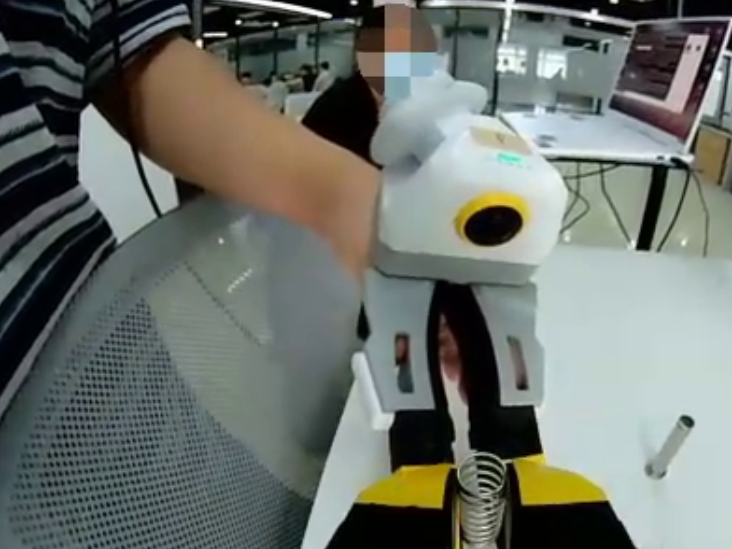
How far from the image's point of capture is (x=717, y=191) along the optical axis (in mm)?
2956

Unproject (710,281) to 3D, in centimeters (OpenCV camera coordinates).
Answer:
(47.0, 0.2, 39.7)

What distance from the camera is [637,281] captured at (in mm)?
416

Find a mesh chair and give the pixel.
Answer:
(155, 430)

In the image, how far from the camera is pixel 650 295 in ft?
1.26

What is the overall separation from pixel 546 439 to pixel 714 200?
13.882 ft

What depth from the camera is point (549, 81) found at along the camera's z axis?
4.25 metres

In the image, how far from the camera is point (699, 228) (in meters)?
2.27

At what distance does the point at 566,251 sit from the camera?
50.3cm

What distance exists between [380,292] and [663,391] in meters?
0.27

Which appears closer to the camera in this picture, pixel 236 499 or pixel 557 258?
pixel 236 499

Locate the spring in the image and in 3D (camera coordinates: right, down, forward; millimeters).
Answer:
(486, 497), at (34, 68, 103)

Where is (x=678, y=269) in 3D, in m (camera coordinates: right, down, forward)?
(0.433, -0.013, 0.431)

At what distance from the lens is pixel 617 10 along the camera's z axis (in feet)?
11.57

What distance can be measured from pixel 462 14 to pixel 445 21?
0.812ft

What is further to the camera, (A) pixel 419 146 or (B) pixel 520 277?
(B) pixel 520 277

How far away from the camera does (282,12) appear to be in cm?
452.1

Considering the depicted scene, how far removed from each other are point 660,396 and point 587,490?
270mm

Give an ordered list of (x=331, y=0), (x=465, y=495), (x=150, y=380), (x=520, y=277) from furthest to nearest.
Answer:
(x=331, y=0) > (x=150, y=380) > (x=520, y=277) > (x=465, y=495)
